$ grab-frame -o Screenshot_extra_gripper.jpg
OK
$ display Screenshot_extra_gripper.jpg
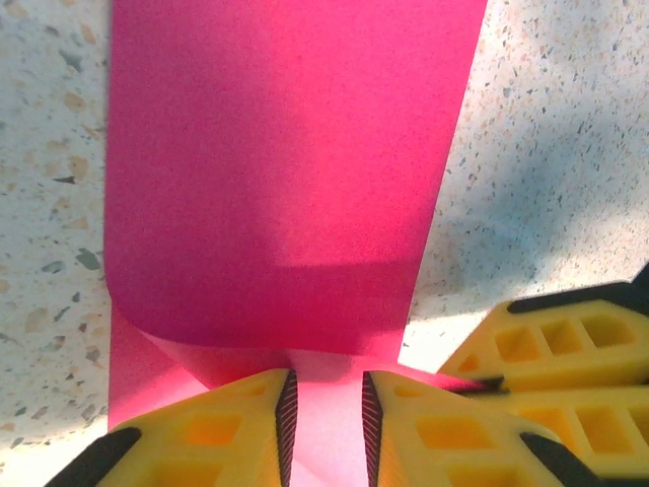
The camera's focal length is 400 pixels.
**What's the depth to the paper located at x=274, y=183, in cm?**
9.7 centimeters

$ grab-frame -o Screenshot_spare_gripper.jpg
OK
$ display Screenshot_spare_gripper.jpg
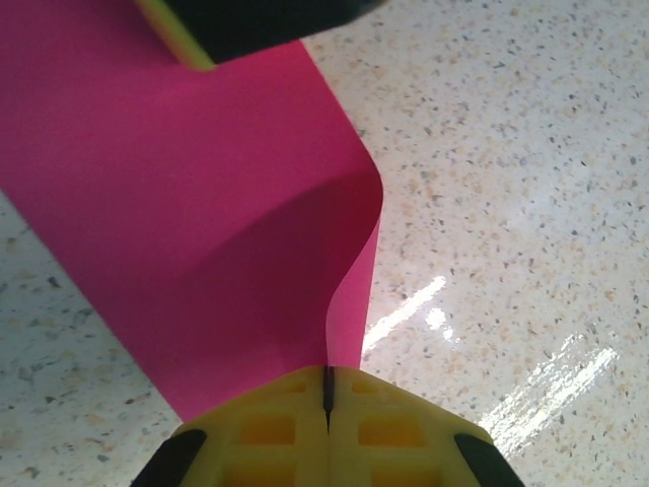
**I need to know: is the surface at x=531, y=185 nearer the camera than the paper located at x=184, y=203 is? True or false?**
false

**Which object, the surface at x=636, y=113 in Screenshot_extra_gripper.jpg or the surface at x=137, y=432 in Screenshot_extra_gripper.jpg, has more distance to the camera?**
the surface at x=636, y=113 in Screenshot_extra_gripper.jpg

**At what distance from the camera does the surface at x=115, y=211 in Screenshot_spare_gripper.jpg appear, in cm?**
11.3 centimeters

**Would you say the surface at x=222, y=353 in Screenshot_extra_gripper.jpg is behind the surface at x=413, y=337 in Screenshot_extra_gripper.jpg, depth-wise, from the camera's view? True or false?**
false

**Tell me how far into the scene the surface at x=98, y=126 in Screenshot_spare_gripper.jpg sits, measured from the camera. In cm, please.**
11.1 centimeters

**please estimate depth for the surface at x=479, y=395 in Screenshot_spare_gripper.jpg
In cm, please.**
15.4 centimeters

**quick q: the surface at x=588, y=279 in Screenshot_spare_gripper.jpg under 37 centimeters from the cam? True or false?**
true

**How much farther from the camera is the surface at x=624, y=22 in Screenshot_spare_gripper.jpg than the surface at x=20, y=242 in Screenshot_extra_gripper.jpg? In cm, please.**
10.0 centimeters

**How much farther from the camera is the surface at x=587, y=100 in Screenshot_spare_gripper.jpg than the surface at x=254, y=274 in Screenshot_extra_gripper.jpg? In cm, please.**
6.6 centimeters

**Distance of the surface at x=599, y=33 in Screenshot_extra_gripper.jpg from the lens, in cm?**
16.0 centimeters

